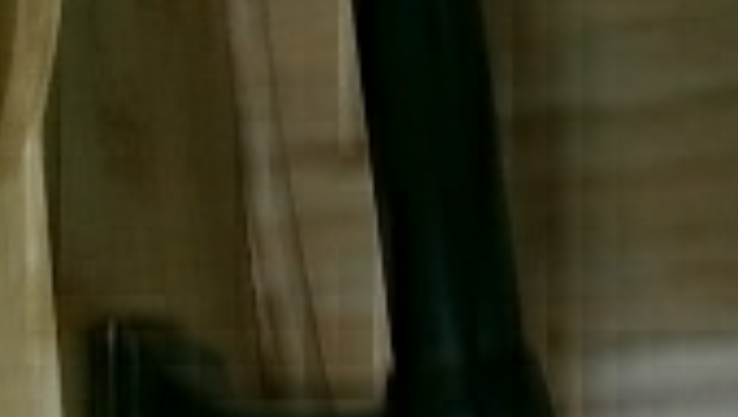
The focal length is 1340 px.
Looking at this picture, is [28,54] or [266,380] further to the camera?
[266,380]

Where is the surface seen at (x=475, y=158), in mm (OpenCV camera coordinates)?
(17, -8, 217)

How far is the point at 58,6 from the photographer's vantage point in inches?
8.41

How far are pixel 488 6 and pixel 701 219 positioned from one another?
63mm

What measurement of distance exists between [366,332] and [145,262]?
6.1 centimetres

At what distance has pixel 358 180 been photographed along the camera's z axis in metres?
0.282

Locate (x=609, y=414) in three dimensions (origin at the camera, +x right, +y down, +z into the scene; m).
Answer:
(0.047, 0.041, 0.259)

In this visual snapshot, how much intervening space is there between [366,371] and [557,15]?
8.3 cm

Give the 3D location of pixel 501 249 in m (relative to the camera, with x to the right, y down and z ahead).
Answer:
(0.021, 0.007, 0.216)

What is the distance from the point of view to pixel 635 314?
262 mm

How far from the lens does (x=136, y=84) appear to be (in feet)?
0.783

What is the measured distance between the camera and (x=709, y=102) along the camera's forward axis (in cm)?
26.7

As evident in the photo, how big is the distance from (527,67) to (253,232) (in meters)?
0.066

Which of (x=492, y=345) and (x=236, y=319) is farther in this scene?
(x=236, y=319)

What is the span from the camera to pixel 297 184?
11.20 inches

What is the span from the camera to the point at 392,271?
0.709ft

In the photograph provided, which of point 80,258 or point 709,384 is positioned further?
point 709,384

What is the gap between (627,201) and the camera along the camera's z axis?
267mm

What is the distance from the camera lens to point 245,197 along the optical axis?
0.285m

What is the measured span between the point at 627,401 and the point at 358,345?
56 mm

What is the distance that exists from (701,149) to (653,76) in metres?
0.018
